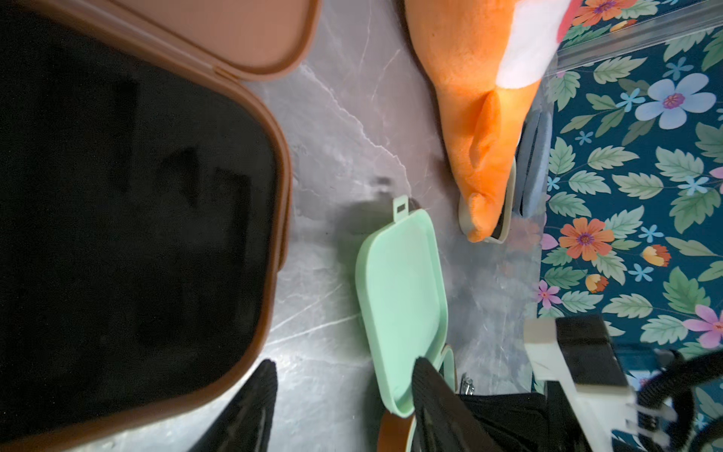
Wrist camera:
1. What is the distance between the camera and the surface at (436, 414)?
The camera is 72 mm from the surface at (436, 414).
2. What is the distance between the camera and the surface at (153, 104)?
The camera is 77 mm from the surface at (153, 104).
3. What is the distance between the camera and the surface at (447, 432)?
The camera is 65 mm from the surface at (447, 432).
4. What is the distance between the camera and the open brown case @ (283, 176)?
The camera is 104 mm from the open brown case @ (283, 176).
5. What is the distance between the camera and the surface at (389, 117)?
The camera is 173 mm from the surface at (389, 117).
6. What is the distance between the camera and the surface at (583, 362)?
The camera is 149 mm from the surface at (583, 362).
